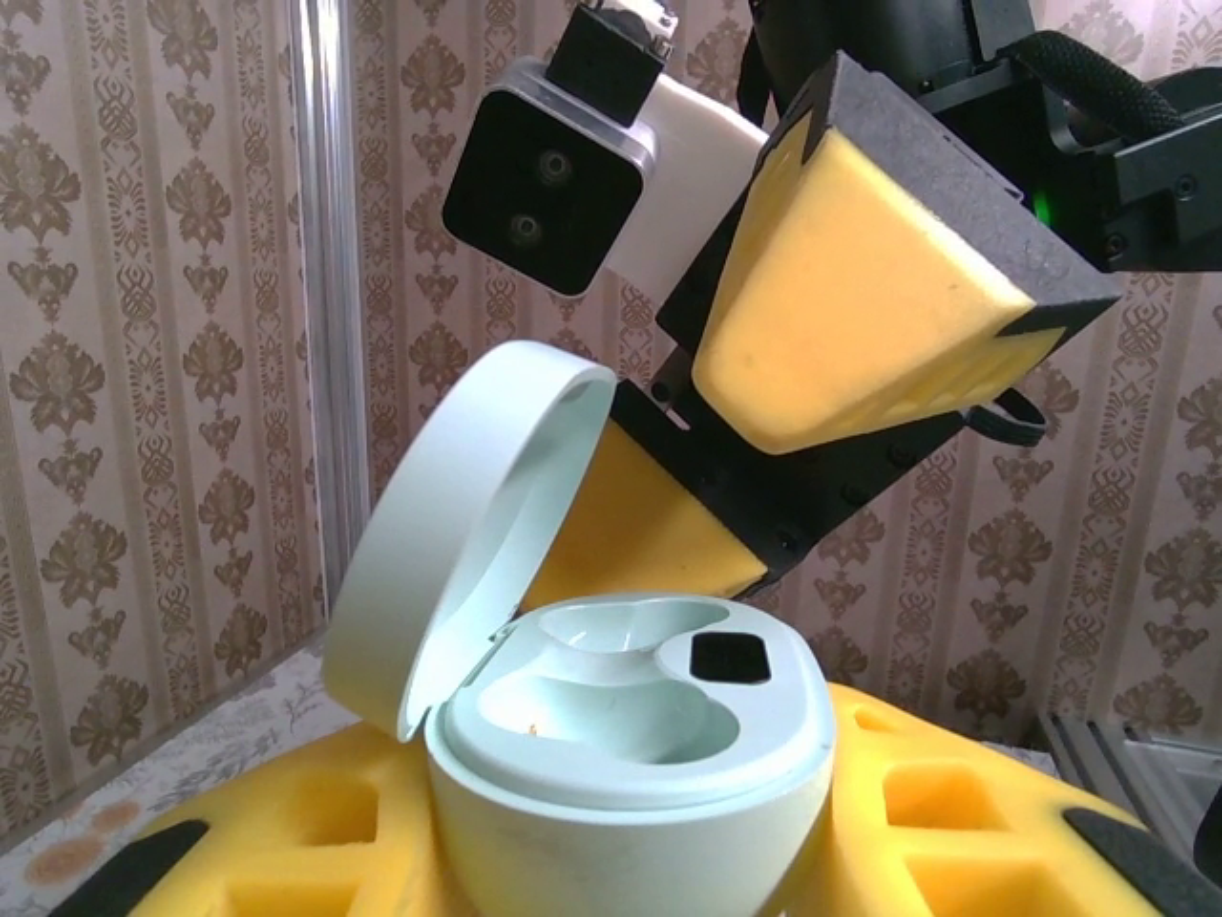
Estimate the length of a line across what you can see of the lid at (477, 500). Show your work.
True size: about 4.2 cm
Endpoints: (360, 716), (559, 350)
Apparent size = sqrt((559 - 360)^2 + (716 - 350)^2) = 417 px
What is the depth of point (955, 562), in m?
0.672
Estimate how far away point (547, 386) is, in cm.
7.6
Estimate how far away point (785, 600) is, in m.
0.724
